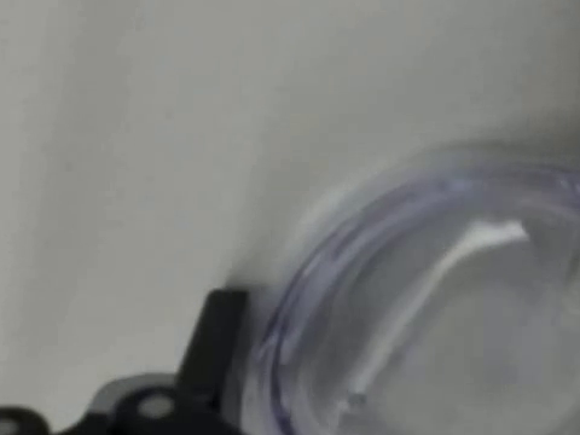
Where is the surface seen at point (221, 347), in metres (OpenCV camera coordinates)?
(-0.011, 0.020, 0.138)

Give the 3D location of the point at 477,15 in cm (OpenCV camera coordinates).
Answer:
(3.1, -3.3, 14.4)

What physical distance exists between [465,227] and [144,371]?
0.06 m

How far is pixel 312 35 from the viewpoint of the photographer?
0.467 feet

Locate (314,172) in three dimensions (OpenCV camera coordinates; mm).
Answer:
(4, -8, 152)

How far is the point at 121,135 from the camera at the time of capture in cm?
14.5

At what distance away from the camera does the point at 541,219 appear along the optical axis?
0.518ft

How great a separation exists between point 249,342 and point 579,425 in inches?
2.74

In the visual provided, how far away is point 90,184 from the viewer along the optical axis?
14.8 centimetres

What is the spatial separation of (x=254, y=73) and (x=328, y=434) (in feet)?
0.23

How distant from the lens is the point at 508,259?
0.16 meters

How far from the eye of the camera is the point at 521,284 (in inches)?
6.40

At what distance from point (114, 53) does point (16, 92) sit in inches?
0.66

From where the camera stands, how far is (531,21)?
0.477 ft

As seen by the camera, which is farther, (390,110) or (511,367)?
(511,367)

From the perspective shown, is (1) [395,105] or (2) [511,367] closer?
(1) [395,105]

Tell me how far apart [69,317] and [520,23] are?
9.2 centimetres

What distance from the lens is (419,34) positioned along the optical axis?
0.14 metres

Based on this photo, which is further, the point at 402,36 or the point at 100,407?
the point at 100,407

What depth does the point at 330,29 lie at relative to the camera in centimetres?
14.2

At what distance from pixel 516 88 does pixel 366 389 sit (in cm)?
6.2
